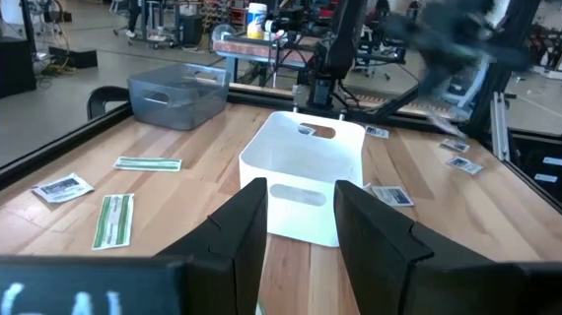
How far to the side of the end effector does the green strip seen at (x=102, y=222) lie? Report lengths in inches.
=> left: 7.9
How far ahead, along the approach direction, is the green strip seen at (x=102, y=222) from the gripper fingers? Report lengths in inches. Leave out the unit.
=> 7.6
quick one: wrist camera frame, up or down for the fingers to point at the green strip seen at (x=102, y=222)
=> down
